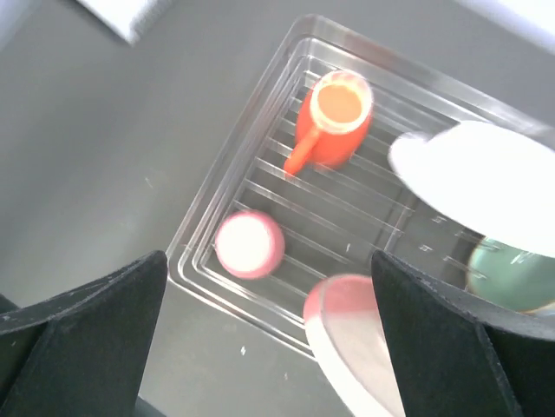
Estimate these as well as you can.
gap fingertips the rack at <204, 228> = 31.6 cm
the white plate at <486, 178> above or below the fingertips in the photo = above
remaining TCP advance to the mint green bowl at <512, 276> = 9.9 cm
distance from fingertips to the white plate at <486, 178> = 24.3 cm
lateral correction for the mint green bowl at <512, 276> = right
